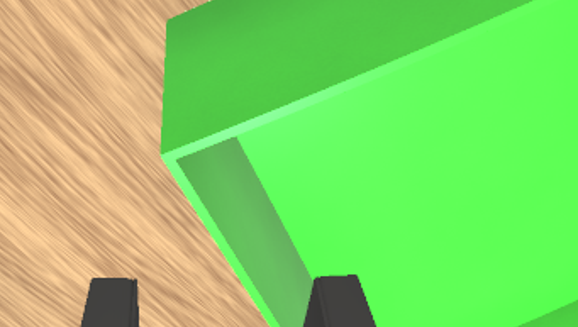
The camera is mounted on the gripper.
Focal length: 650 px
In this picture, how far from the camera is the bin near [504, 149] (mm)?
235 millimetres
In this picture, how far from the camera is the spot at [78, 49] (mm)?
190 millimetres
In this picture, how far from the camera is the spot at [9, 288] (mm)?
251 millimetres
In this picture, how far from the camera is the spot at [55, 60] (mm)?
190 millimetres
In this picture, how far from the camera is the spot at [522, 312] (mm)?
301 millimetres
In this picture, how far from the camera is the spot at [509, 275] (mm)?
281 millimetres
